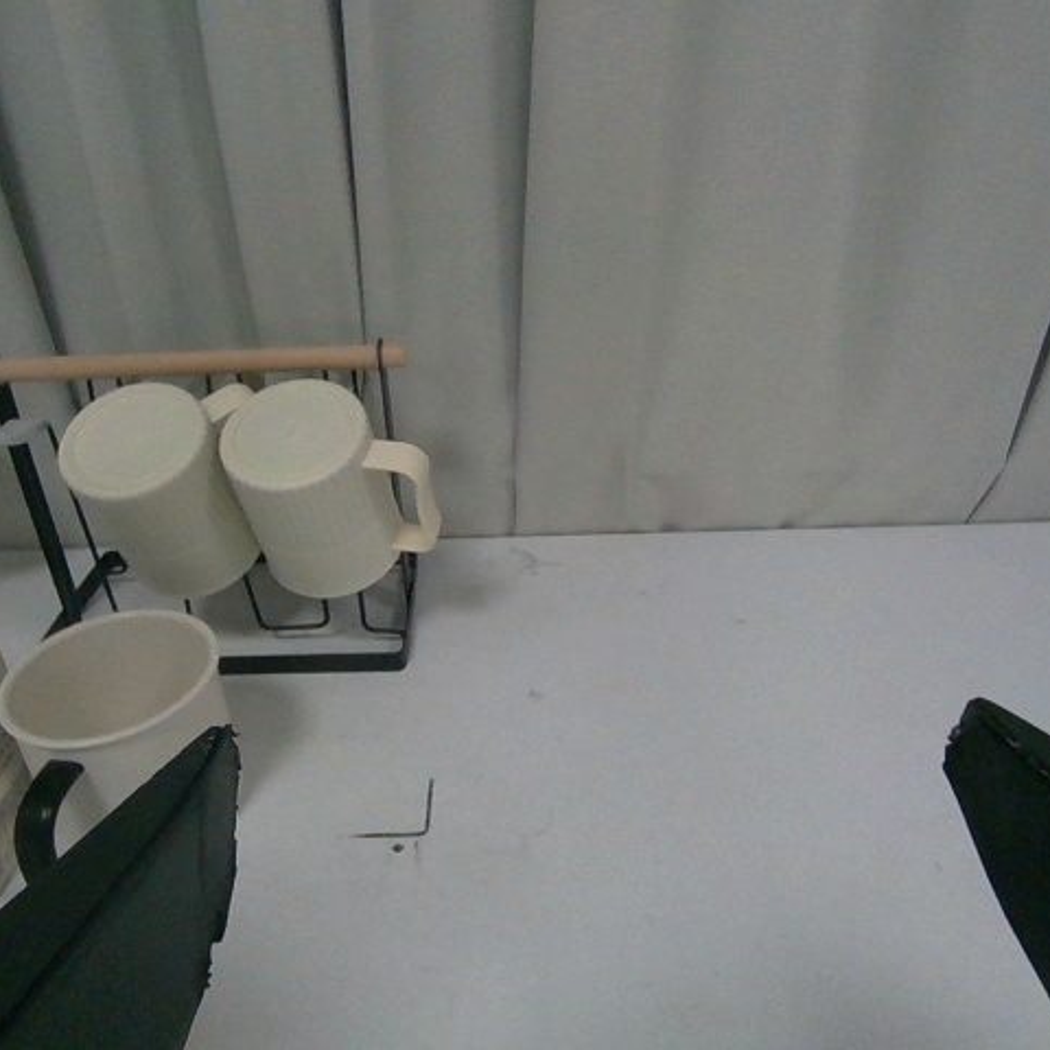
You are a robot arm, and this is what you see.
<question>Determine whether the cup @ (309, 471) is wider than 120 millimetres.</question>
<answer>No</answer>
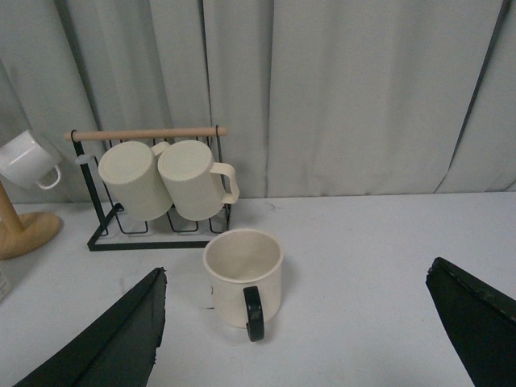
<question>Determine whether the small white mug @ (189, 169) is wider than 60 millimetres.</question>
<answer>Yes</answer>
